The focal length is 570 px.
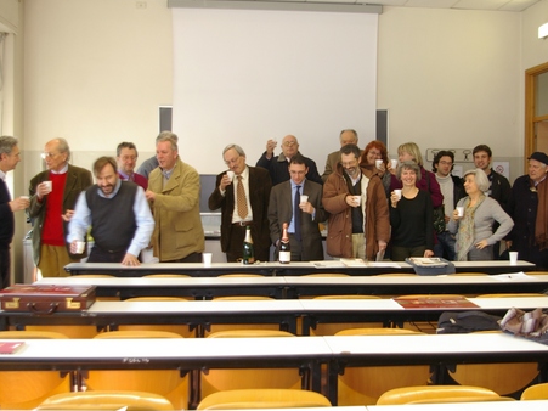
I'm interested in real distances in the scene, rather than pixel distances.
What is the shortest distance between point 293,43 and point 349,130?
5.78 ft

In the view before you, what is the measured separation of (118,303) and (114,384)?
0.86m

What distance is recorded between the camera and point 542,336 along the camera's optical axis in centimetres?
245

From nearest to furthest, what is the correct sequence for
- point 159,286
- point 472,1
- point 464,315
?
point 464,315 → point 159,286 → point 472,1

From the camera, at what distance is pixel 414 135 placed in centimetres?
773

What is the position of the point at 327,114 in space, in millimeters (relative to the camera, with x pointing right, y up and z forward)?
(711, 1202, 7572)

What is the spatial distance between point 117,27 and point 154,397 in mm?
6504

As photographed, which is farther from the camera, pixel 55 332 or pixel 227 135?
pixel 227 135

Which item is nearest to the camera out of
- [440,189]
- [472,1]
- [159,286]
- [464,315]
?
[464,315]

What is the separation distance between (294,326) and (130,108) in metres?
5.16

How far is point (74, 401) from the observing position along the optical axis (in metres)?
1.81

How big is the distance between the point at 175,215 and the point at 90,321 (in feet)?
6.31

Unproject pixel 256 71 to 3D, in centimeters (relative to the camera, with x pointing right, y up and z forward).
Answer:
(-22, 175, 748)

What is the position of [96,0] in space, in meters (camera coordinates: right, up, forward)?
(-2.26, 2.62, 7.39)

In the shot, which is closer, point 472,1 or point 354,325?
point 354,325

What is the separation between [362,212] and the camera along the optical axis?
5.15 meters

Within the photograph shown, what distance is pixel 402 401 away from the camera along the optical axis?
6.14ft

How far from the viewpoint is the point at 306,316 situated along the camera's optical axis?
3036 millimetres

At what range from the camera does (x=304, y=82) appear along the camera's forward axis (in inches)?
297

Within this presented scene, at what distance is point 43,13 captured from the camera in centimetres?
734

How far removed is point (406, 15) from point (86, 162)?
464cm

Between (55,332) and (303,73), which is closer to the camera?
(55,332)

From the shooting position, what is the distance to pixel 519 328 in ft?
8.30
